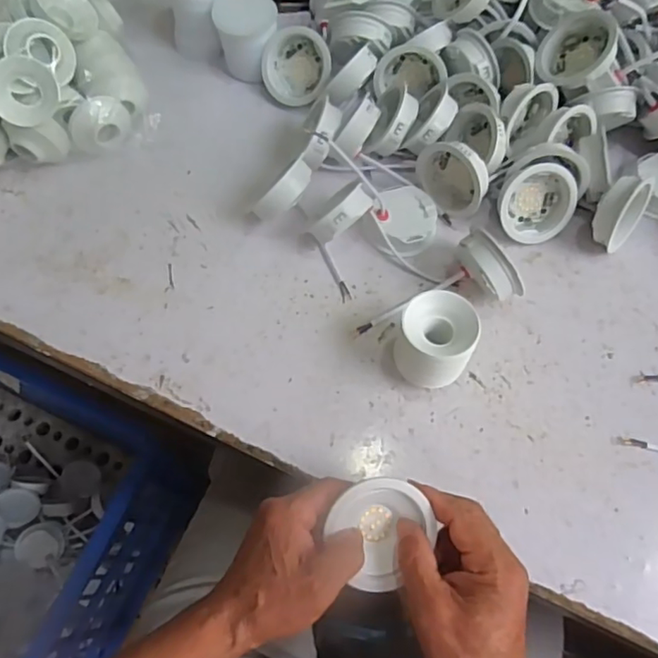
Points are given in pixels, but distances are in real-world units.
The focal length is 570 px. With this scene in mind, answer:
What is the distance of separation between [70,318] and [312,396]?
0.22 m

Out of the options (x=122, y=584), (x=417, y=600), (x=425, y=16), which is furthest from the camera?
(x=122, y=584)

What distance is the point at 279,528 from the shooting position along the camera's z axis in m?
0.35

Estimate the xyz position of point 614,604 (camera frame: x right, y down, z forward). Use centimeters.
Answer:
(20.6, 19.9, 41.6)

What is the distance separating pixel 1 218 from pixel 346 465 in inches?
15.40

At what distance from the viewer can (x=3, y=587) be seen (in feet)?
3.00

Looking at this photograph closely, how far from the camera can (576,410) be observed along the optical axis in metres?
0.47

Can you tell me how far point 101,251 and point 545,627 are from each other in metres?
0.55

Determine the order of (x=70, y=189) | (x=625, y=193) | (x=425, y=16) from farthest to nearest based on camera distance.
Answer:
(x=425, y=16)
(x=70, y=189)
(x=625, y=193)

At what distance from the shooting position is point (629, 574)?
42.6cm

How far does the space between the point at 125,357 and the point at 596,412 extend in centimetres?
39.3

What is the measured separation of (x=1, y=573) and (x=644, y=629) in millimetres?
932

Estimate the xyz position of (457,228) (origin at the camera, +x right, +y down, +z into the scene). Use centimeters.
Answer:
(12.1, -9.6, 53.5)

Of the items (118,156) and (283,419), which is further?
(118,156)

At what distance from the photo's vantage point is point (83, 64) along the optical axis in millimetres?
521

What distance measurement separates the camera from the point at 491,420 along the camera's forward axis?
46.5cm

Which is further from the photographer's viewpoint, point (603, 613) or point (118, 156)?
point (118, 156)

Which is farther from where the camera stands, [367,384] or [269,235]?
[269,235]

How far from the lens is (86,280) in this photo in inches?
19.75

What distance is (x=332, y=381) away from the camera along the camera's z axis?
0.47 m

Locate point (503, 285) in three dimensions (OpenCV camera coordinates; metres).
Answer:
(0.142, -0.035, 0.462)

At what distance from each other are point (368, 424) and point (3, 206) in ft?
1.30

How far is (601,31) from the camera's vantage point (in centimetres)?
51.6
